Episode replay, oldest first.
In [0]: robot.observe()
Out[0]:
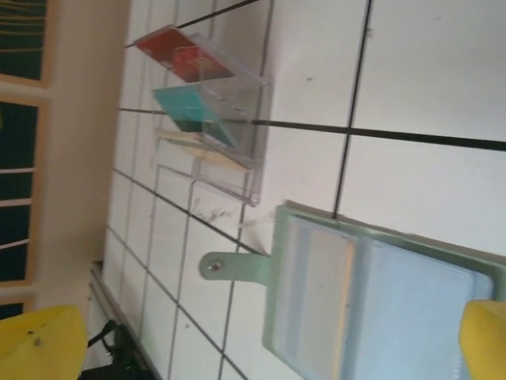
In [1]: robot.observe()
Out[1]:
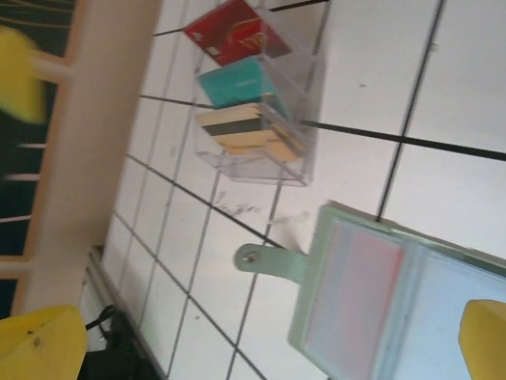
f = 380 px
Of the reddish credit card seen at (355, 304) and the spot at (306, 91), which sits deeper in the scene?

spot at (306, 91)

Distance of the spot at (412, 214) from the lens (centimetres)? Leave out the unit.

21.6

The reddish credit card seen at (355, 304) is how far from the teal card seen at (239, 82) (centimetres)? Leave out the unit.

17.3

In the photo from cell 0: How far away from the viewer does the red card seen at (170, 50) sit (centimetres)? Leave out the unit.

28.5

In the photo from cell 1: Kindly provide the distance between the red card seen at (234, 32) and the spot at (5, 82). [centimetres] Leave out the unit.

16.8

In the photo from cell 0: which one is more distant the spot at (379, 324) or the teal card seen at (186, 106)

teal card seen at (186, 106)

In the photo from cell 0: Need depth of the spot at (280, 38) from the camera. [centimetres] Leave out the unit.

27.9

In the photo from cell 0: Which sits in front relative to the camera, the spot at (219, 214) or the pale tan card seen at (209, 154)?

pale tan card seen at (209, 154)

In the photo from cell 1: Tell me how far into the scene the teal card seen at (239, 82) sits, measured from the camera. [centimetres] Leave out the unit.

28.0

